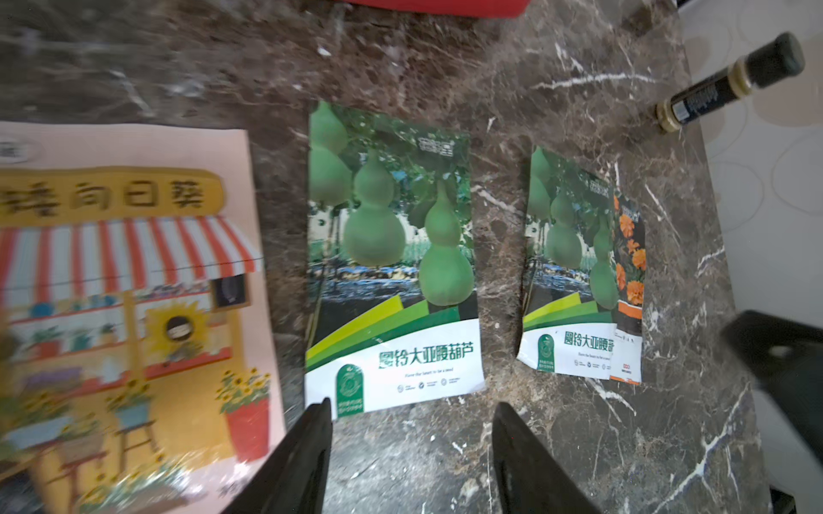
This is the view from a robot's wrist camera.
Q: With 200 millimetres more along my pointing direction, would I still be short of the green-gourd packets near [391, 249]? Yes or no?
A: no
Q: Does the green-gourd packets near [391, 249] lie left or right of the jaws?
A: left
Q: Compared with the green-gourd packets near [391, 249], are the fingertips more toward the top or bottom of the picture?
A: bottom
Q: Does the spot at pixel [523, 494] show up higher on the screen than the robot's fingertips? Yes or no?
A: no
